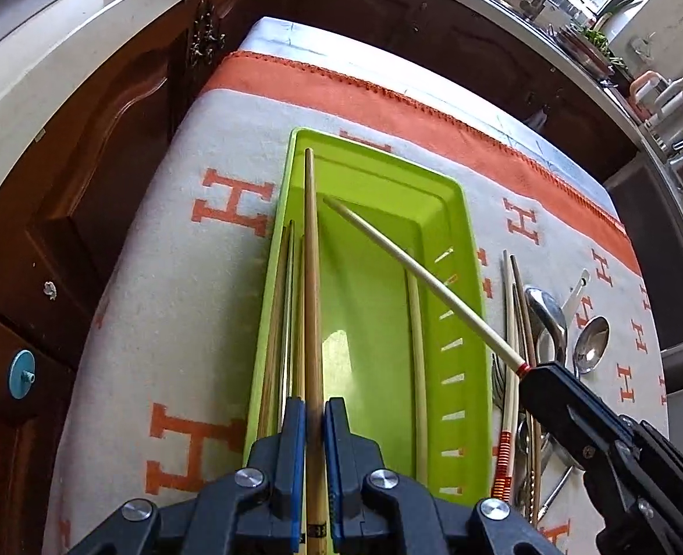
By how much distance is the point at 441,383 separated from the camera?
0.194 meters

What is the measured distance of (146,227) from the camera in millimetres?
184

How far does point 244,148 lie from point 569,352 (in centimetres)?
31.9

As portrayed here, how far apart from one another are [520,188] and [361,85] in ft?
0.660

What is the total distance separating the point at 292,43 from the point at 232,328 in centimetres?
33.8

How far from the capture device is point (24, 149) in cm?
11.3

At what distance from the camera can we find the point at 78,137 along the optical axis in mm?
191

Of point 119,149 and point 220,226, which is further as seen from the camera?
point 119,149

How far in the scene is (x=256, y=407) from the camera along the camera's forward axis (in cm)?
12.0

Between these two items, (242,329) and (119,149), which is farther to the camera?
(119,149)

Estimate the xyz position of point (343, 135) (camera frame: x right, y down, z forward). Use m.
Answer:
(0.004, -0.117, 0.279)

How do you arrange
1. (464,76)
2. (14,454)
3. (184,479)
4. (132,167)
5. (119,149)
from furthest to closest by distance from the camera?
(464,76) → (132,167) → (119,149) → (14,454) → (184,479)

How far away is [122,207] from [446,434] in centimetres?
35.2

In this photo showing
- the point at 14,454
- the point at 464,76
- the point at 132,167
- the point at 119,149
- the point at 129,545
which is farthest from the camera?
the point at 464,76

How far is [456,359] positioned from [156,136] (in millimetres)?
383

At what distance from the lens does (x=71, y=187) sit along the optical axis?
0.706 feet

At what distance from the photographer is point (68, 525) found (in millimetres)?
101

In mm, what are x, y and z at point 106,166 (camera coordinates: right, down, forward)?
(-204, -106, 259)

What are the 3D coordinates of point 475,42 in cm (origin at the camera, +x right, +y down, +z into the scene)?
(32.7, -56.3, 67.4)

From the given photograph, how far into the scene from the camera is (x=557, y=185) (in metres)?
0.413

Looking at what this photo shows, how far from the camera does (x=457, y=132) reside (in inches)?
14.03

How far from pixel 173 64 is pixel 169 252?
297 millimetres

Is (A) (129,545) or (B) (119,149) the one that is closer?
(A) (129,545)
